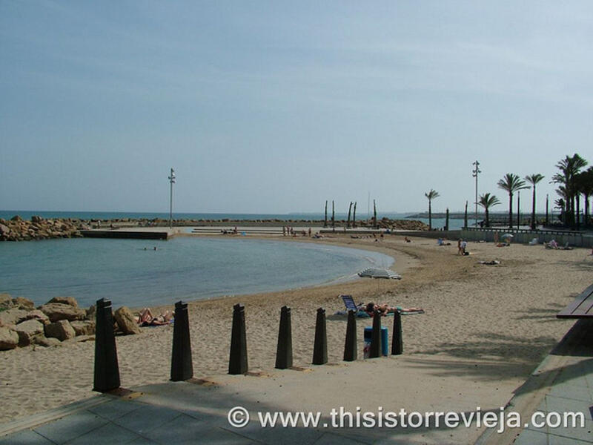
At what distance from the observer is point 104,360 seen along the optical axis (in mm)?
4973

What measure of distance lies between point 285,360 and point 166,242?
52381mm

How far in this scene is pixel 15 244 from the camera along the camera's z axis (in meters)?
54.5

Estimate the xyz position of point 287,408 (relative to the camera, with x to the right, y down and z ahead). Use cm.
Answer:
(-8, 170, 437)

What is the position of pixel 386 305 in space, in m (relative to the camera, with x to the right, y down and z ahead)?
(2.75, 2.52, 14.59)

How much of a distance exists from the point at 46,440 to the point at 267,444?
167 centimetres

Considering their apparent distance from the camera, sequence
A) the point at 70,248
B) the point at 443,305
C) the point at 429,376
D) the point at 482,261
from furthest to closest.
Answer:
the point at 70,248 > the point at 482,261 > the point at 443,305 > the point at 429,376

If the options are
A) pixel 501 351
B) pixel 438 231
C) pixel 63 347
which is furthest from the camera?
pixel 438 231

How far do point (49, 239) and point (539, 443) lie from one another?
68.7 metres

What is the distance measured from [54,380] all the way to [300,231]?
6761cm

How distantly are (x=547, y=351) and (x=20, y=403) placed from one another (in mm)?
8486

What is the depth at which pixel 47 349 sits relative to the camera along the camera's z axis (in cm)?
1064

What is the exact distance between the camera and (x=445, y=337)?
34.5 feet

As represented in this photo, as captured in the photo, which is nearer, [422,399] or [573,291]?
[422,399]

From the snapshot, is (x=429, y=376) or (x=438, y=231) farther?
(x=438, y=231)

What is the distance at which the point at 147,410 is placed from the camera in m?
4.16

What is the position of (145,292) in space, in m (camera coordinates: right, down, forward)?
(-6.93, 3.22, 21.98)

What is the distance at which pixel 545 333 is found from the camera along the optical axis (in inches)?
410

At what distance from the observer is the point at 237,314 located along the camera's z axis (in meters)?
6.27

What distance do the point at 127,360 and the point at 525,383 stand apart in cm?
729

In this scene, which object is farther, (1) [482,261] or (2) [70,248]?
(2) [70,248]

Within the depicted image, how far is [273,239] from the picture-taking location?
62.0 meters

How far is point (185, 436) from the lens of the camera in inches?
143
